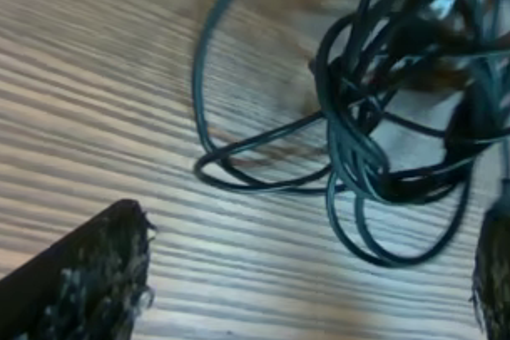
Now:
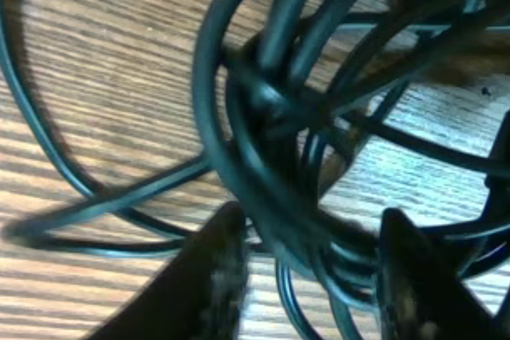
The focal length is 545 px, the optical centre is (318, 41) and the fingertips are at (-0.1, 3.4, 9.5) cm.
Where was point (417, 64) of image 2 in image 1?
[404, 76]
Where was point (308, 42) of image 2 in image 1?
[365, 61]
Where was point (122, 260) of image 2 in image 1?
[229, 193]
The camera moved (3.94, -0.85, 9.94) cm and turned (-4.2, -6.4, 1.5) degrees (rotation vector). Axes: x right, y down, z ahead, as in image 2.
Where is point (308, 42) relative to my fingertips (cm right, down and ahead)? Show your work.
Match in image 1: (365, 61)
Lens distortion: small
Without the rotation = (365, 61) rotated by (4.2, 6.4, -1.5) degrees = (427, 19)
Parallax in x = 427 - 308 = 119 px
Pixels from centre = 427 - 318 = 109 px
Depth = (focal length * move right - pixels from centre * move ahead) / parallax = (545 * 3.94 - 109 * 9.94) / 119 = (2147.3 - 1083.46) / 119 = 1063.84 / 119 = 8.9 cm
Right of the camera = (x - centre x) * depth / focal length = (308 - 318) * 8.9 / 545 = -0.2 cm
Down from the camera = (y - centre y) * depth / focal length = (42 - 41) * 8.9 / 545 = 0.0 cm
Offset = (right, down, depth) - fingertips = (-0.2, 0.0, 8.9) - (-0.1, 3.4, 9.5) = (-0.1, -3.4, -0.6) cm
Between the fingers? no
